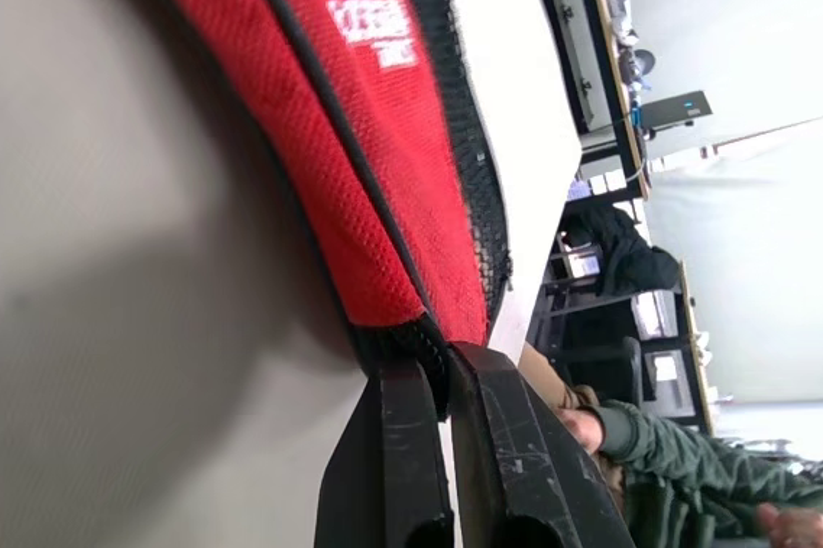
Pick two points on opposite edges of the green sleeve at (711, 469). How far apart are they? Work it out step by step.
Real size ≈ 8.2 cm
Opposite edges: (704, 490), (721, 444)
Size in the image = √((721 − 704)² + (490 − 444)²) = 49 px
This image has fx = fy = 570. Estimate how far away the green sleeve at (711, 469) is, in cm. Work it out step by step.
Distance from the camera = focal length × real size ÷ size in the image = 570 × 8.2 ÷ 49 = 95.4 cm
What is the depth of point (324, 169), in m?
0.090
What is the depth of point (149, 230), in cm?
9.0
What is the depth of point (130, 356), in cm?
8.6
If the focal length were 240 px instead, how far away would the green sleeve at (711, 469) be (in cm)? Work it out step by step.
Distance from the camera = focal length × real size ÷ size in the image = 240 × 8.2 ÷ 49 = 40.2 cm
